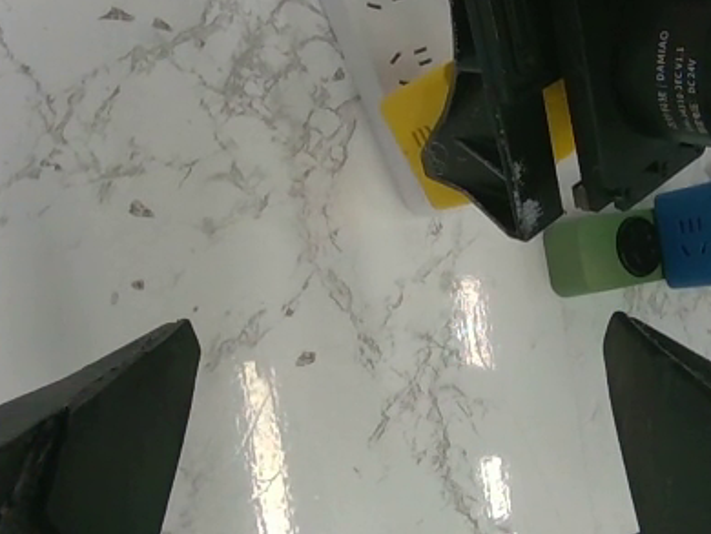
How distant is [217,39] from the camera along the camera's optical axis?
0.35 m

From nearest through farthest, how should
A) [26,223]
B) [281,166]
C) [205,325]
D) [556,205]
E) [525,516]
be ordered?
[556,205], [26,223], [205,325], [281,166], [525,516]

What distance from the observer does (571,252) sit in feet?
1.33

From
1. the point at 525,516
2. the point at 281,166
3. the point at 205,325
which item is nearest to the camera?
the point at 205,325

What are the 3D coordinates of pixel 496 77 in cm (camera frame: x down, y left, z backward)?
(-5.7, -4.3, -21.2)

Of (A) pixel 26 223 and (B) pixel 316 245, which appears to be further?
(B) pixel 316 245

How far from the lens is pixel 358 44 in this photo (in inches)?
14.00

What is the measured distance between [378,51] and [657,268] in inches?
8.50

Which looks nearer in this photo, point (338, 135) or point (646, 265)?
point (338, 135)

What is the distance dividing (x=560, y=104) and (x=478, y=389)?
20.2 centimetres

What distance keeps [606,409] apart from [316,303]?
0.660 ft

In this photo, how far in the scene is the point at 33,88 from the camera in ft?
1.03

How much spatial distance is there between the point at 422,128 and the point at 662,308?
250 mm

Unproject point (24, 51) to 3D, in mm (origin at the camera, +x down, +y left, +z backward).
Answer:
(-93, 143, -315)

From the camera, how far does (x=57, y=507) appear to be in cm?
9.3

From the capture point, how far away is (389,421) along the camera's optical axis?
37.0 cm

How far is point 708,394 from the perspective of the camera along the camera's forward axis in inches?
3.83

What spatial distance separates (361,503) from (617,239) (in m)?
0.21

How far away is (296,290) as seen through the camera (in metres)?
0.36

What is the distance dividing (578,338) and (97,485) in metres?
0.37

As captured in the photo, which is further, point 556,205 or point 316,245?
point 316,245

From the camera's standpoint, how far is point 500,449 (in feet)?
1.30

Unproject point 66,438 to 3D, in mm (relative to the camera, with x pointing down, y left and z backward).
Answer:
(22, 37, -96)
